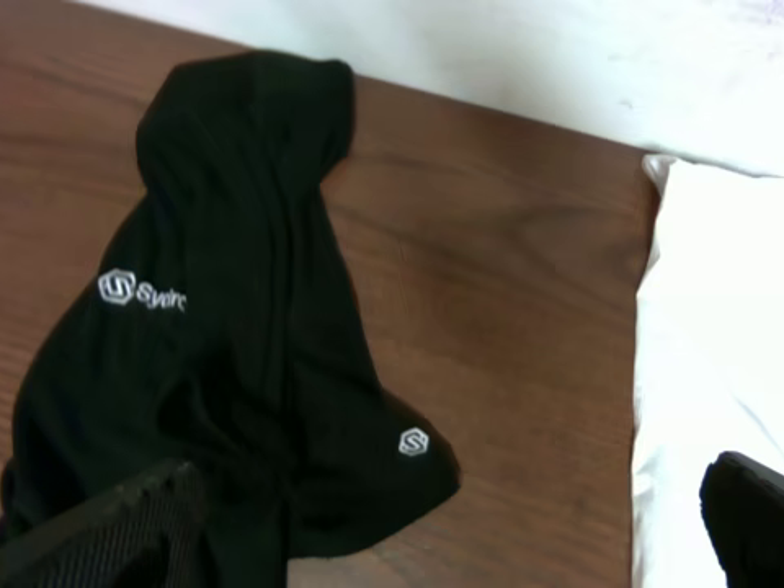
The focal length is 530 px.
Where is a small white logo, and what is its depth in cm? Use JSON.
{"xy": [118, 291], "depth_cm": 34.8}
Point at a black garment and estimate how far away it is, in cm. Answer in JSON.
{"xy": [213, 247], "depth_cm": 35.8}
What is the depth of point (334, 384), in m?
0.34
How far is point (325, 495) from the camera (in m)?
0.32
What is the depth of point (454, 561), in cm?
32.8
